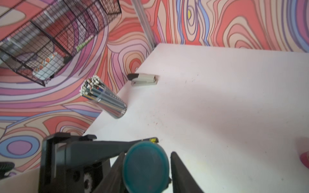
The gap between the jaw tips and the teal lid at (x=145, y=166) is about 2.1cm.
